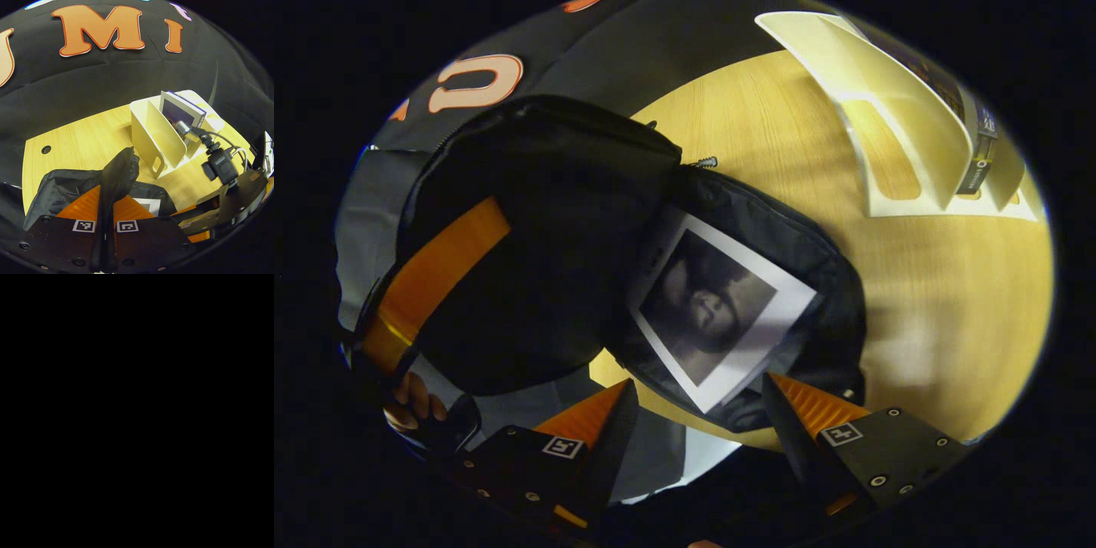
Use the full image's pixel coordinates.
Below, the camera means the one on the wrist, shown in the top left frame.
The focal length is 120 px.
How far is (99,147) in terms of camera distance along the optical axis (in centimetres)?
49.2

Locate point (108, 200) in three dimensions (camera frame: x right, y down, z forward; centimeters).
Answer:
(-2.2, 6.5, 9.4)

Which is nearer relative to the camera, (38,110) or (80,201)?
(80,201)

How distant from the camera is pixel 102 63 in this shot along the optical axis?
0.418 metres

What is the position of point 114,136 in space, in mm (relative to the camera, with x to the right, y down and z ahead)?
(-101, -1, 539)

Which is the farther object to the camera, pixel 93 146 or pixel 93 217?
pixel 93 146

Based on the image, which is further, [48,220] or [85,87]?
[85,87]

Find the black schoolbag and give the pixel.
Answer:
[61,186]

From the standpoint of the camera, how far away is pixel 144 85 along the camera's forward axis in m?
0.643

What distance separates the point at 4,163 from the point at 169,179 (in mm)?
979

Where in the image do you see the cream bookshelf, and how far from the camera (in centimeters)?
(160, 141), 46.4 centimeters

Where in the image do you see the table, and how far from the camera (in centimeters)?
[88, 141], 51.5 centimeters

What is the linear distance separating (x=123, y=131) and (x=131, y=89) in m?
0.274

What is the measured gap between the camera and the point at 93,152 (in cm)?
47.2

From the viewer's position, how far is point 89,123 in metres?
0.604

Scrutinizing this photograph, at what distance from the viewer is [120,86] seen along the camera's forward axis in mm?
570

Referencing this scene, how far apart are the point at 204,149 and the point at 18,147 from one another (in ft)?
3.405

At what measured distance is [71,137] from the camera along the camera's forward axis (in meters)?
0.531

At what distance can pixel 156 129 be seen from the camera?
0.455 m

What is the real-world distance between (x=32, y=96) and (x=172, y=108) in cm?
56.4
